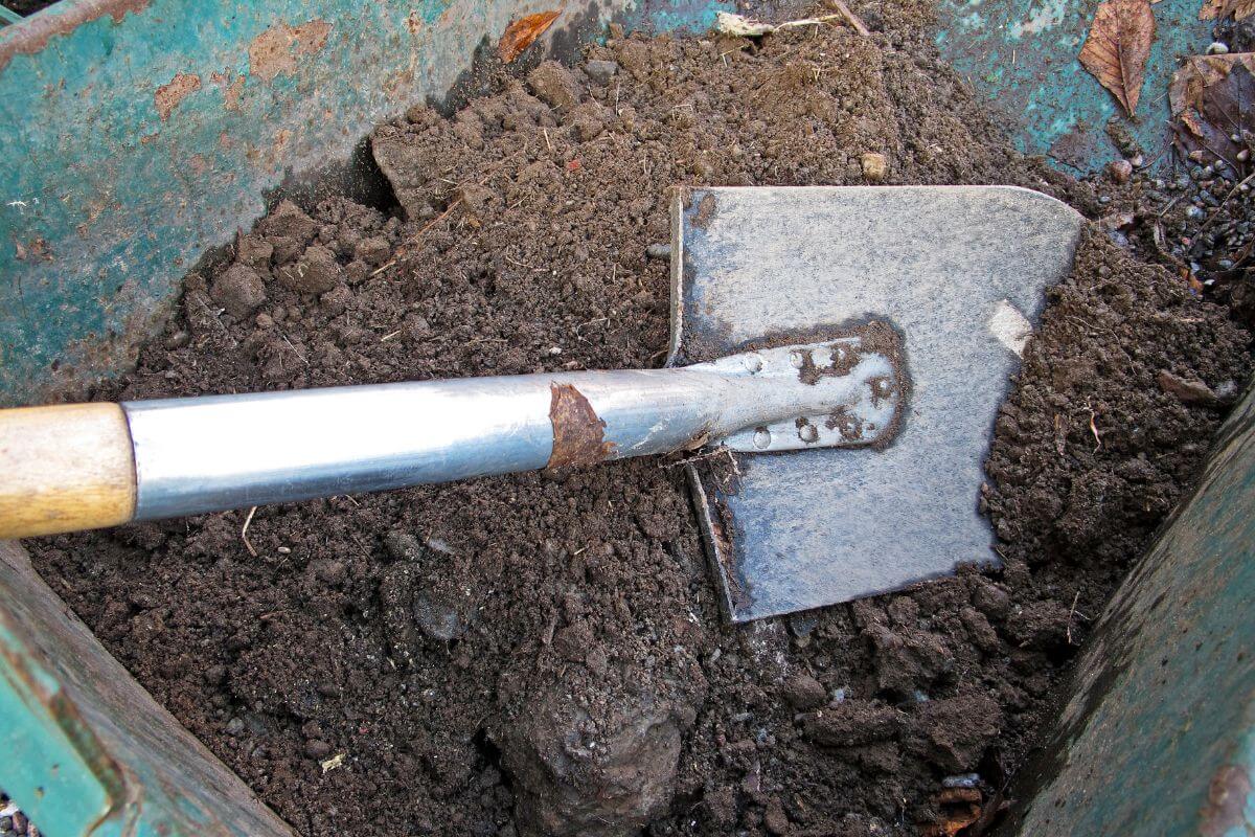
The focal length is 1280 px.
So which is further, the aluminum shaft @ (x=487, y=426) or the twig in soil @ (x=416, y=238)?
the twig in soil
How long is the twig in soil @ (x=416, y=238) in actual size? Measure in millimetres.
62 millimetres
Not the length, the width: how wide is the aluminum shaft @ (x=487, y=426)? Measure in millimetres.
36 millimetres
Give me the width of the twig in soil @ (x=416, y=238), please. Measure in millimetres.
3 millimetres
